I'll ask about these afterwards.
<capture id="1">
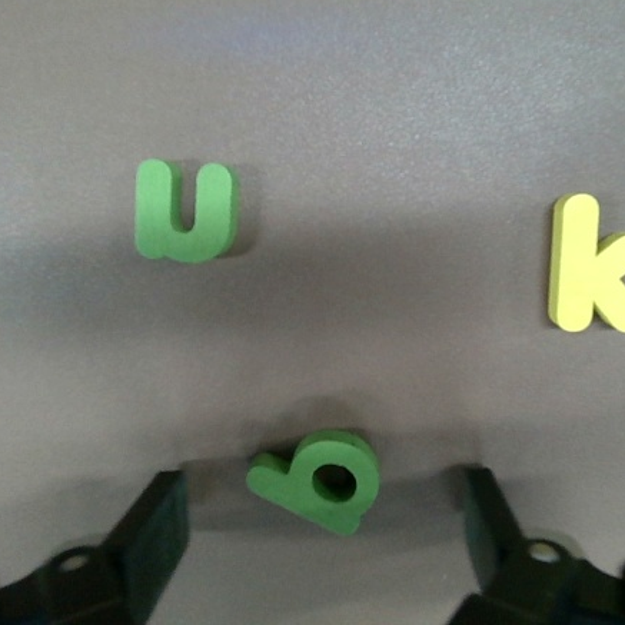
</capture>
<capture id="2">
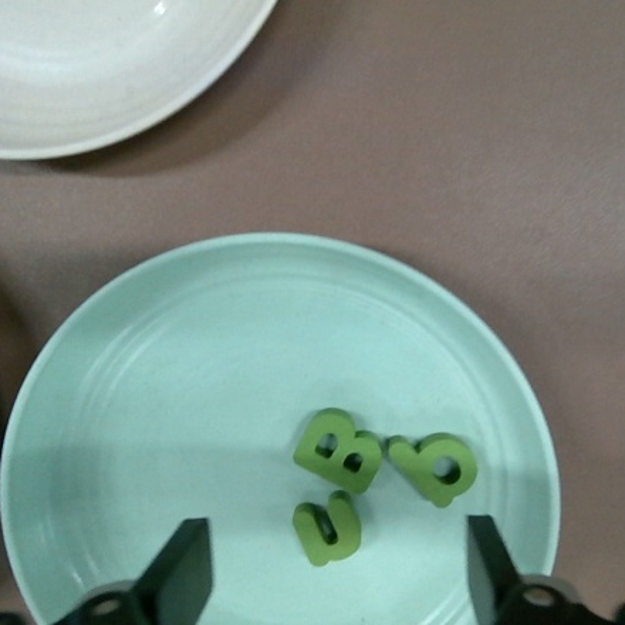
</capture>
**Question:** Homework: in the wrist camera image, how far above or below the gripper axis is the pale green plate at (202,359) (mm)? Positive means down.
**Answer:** -43

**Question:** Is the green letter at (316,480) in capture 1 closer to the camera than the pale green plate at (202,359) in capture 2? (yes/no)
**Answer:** yes

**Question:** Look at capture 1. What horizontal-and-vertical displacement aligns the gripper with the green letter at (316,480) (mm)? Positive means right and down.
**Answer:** [-1, -10]

